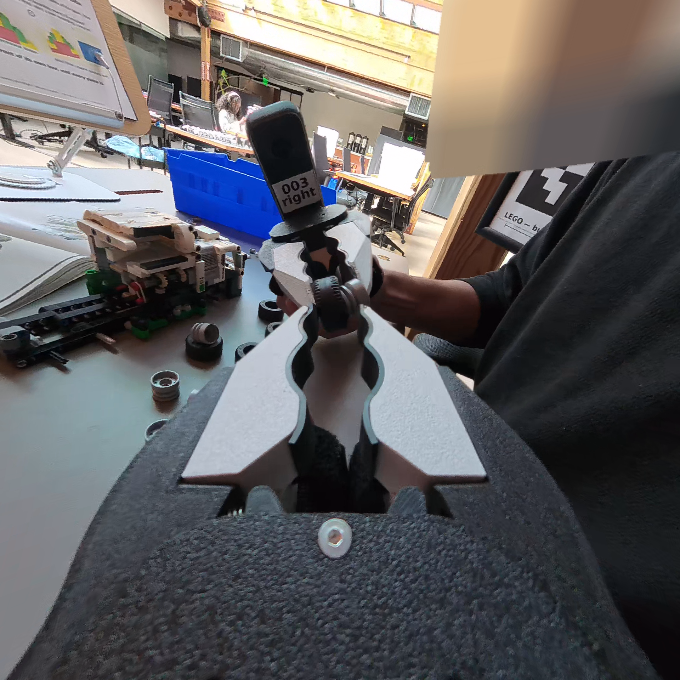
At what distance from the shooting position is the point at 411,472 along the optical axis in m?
0.065

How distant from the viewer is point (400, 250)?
3668mm

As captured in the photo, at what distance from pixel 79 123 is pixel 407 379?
61.3 cm

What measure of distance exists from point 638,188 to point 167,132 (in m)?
3.222

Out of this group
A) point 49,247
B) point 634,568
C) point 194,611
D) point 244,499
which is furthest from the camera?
point 49,247

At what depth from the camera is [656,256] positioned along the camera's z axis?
0.187m

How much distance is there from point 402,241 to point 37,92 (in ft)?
13.752

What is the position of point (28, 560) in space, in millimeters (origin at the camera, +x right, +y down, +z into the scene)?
(-135, 95, 123)

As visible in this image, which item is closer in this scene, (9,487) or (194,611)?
(194,611)

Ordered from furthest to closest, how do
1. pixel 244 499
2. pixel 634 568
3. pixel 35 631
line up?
pixel 634 568
pixel 35 631
pixel 244 499

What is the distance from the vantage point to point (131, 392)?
20.4cm

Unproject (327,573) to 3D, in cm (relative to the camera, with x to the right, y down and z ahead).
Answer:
(-0.2, 3.7, 4.5)

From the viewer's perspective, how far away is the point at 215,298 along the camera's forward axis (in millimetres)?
328

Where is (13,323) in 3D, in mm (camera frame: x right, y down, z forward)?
(-225, -12, 197)

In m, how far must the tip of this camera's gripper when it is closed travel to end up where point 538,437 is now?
0.184

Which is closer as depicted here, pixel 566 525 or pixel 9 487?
pixel 566 525

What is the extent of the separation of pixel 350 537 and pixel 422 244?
494.5 cm

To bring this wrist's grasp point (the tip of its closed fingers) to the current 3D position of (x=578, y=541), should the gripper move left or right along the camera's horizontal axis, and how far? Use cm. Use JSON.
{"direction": "right", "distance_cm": 4.4}

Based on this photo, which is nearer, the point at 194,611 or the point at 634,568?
the point at 194,611

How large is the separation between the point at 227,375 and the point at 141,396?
157 mm

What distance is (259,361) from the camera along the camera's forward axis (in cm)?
9.8

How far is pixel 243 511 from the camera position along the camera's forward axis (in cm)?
6.4

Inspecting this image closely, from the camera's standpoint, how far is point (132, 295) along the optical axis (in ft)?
0.850

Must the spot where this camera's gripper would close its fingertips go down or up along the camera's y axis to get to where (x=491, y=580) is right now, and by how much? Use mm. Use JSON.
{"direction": "down", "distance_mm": 52}

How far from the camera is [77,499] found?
0.477ft

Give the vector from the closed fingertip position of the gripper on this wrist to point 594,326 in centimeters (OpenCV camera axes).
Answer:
(18.7, 0.5, 5.7)

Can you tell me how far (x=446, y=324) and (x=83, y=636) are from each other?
0.378 meters
